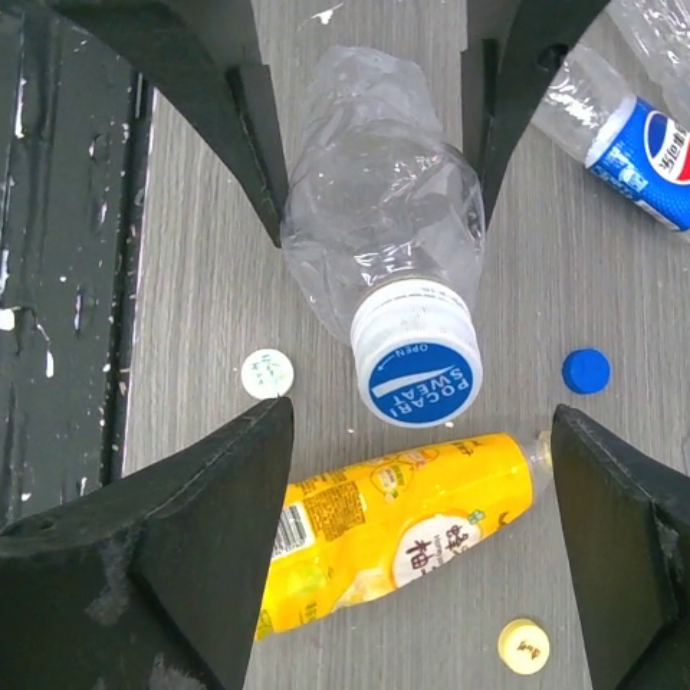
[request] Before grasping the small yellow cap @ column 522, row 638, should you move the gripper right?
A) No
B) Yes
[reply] B
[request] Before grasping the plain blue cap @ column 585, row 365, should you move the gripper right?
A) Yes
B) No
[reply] A
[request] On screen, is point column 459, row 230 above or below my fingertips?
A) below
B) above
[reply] B
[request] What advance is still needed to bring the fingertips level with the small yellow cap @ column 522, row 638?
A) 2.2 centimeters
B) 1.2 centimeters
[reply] A
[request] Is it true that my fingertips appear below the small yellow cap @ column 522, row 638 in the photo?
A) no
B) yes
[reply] A
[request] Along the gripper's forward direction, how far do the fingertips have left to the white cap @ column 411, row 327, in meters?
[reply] 0.009 meters
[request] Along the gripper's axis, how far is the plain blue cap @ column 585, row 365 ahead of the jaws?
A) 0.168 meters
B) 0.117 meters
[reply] A
